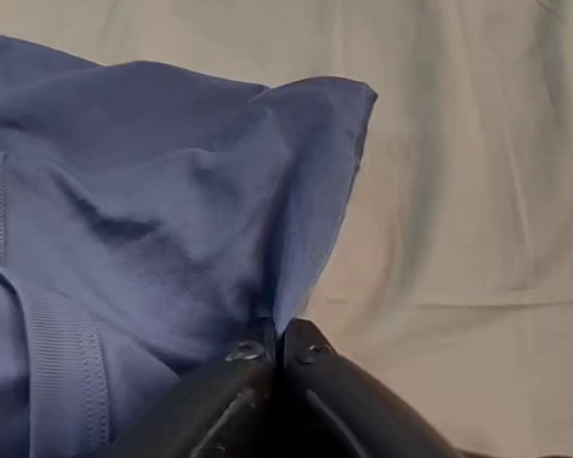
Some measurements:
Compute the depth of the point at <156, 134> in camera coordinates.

14.0 centimetres

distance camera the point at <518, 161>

13.9 centimetres

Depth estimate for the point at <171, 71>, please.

14.5 centimetres

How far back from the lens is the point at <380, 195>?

13.6 centimetres

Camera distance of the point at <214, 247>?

12.3 centimetres

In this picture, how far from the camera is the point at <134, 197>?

13.0 centimetres

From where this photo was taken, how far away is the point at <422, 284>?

12.7 centimetres

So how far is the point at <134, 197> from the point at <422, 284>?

10.0 centimetres

